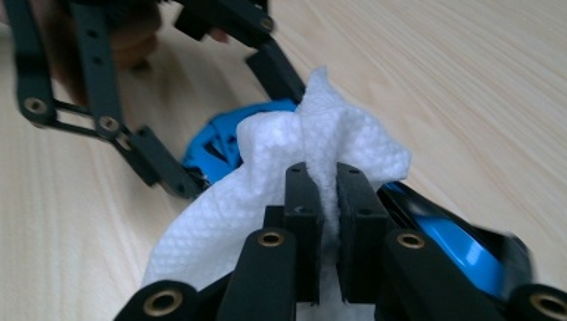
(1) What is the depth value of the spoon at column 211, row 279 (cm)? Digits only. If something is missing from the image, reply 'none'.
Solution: none
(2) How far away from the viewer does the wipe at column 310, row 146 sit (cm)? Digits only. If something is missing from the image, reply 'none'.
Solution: 9.5
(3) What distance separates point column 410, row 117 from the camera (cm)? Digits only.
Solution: 19.0
